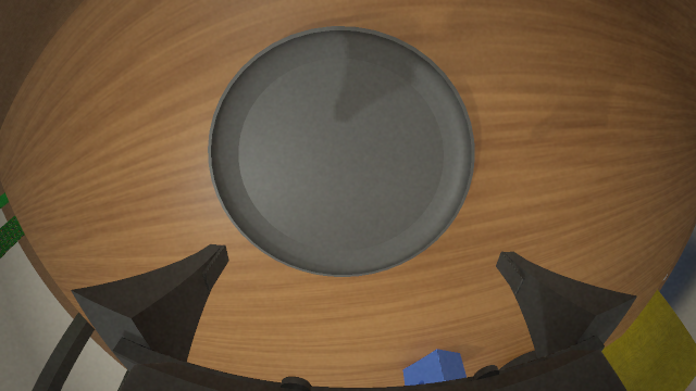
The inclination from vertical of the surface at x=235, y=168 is 73 degrees.
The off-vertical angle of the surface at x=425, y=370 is 0 degrees.
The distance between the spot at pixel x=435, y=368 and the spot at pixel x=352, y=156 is 27.2 centimetres.
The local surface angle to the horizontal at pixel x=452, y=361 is 90 degrees.
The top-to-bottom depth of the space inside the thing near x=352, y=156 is 1.1 centimetres.
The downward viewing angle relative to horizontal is 62 degrees.
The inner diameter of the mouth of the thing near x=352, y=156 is 15.8 centimetres.
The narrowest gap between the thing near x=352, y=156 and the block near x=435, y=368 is 18.2 centimetres.
